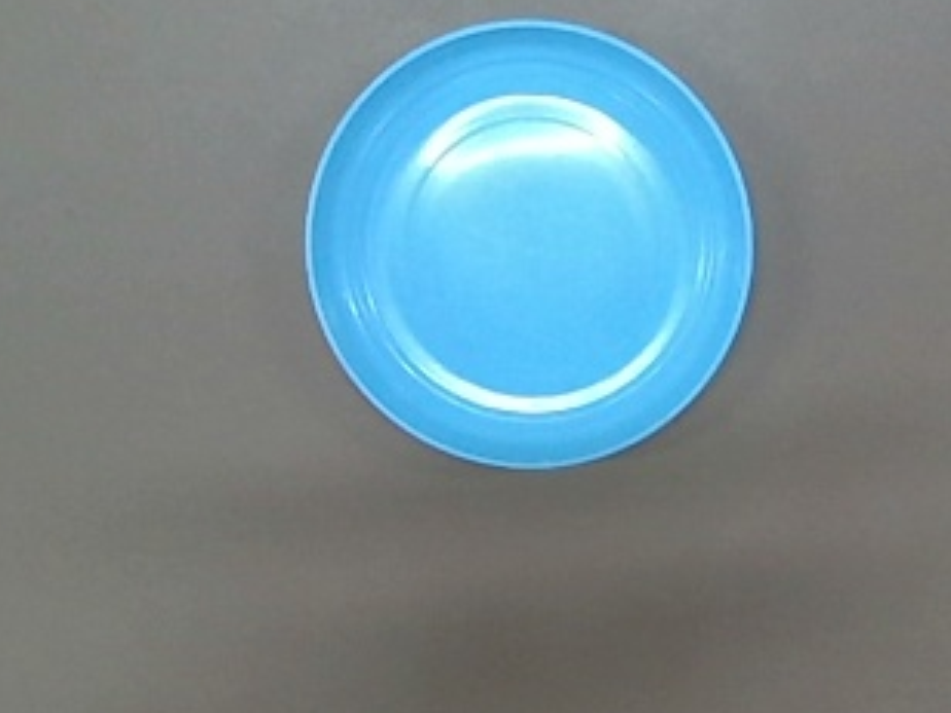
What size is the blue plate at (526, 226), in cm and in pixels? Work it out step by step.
Physical size ≈ 19.7 cm
Edge pixels: (529, 23), (529, 467)
Size in pixels = 467 − 23 = 444 px
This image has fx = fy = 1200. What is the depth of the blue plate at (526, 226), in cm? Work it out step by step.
Distance = focal length × physical size / size in pixels = 1200 × 19.7 / 444 = 53.2 cm
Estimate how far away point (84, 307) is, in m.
0.549
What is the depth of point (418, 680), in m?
0.583
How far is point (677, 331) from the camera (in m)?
0.549
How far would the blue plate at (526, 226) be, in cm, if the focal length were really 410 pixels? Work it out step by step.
Distance = focal length × physical size / size in pixels = 410 × 19.7 / 444 = 18.2 cm
